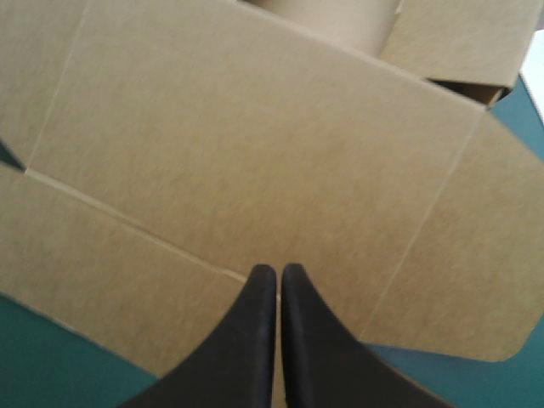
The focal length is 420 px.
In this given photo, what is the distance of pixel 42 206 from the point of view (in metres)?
0.343

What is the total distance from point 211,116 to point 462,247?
19.9 cm

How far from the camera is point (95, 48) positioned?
31.9 centimetres

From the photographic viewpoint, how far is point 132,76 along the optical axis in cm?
31.5

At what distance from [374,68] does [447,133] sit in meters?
0.066

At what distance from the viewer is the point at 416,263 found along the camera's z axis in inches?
11.48

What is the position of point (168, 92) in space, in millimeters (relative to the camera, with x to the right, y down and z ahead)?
(-75, -68, 310)

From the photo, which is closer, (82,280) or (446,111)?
(446,111)

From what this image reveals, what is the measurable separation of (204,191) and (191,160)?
0.025 meters

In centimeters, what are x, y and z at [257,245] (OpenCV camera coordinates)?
(-1.0, 4.5, 30.6)

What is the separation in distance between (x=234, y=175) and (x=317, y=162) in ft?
0.200

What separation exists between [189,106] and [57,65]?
0.112m

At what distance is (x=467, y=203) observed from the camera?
0.944 feet

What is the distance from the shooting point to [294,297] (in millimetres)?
97

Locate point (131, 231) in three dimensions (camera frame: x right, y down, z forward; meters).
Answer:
(-0.110, 0.037, 0.331)

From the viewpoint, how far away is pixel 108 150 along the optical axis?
0.323 metres

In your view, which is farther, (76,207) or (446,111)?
(76,207)

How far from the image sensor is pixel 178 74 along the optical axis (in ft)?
1.011

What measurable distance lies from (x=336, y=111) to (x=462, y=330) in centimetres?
17.8

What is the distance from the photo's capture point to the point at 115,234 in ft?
1.097
